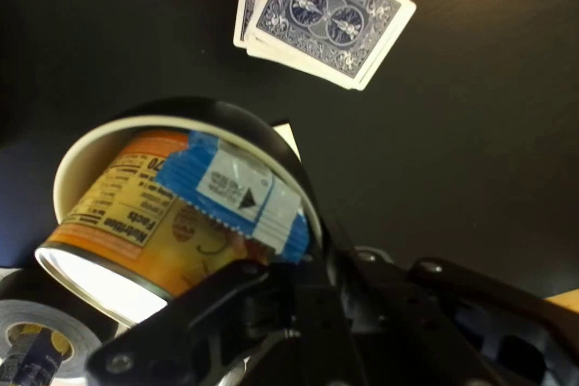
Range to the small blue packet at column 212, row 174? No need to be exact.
13 centimetres.

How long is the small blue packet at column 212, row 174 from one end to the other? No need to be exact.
It's 5 centimetres long.

